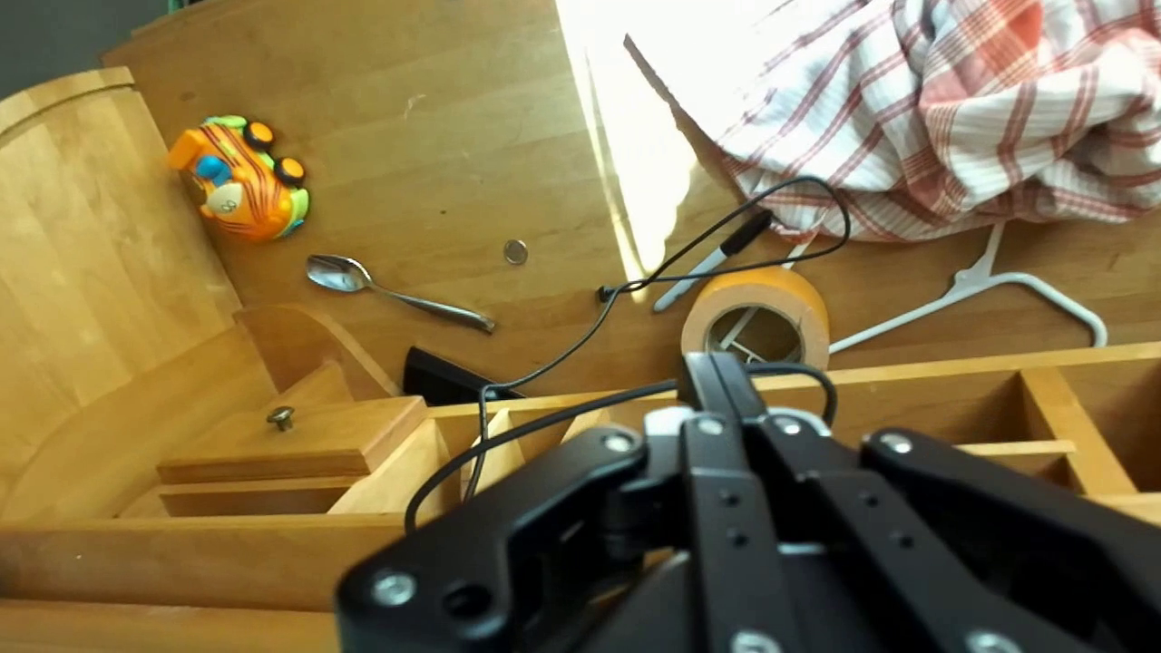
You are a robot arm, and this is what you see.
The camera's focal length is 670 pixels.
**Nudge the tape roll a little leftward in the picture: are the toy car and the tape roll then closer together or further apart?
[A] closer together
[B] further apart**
A

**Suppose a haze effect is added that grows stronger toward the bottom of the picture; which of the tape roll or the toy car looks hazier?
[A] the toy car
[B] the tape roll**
B

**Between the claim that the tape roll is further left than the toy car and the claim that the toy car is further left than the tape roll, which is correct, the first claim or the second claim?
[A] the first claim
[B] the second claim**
B

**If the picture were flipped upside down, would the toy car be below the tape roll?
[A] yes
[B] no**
A

